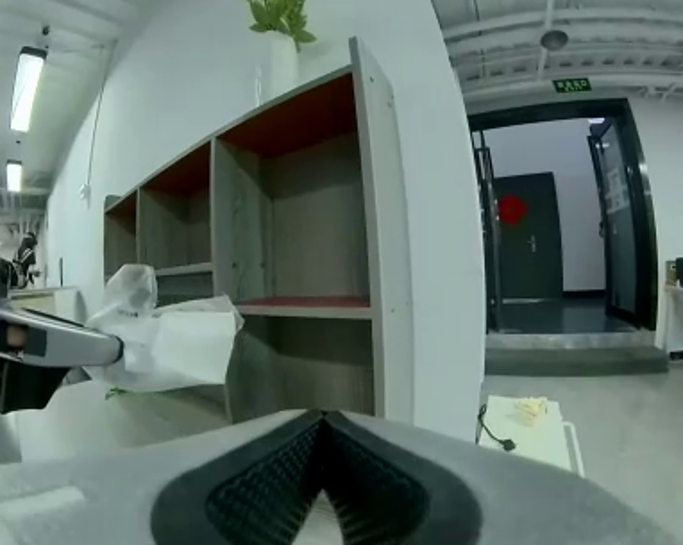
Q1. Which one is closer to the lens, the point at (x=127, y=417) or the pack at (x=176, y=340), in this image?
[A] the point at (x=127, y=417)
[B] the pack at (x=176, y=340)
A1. [B]

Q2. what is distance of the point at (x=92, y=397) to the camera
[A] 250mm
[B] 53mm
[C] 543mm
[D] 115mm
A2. [C]

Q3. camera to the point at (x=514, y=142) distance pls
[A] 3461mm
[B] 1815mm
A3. [A]

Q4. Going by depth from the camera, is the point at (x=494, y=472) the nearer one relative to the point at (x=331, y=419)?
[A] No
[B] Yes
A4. [B]

